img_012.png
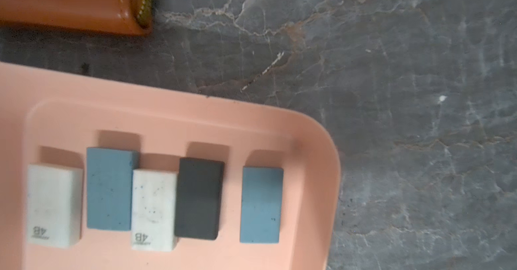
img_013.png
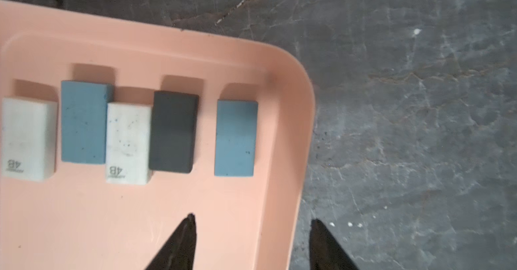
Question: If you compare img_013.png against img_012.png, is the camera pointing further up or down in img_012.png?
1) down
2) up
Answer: 2

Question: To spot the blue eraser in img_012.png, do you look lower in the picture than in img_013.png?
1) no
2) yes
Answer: 2

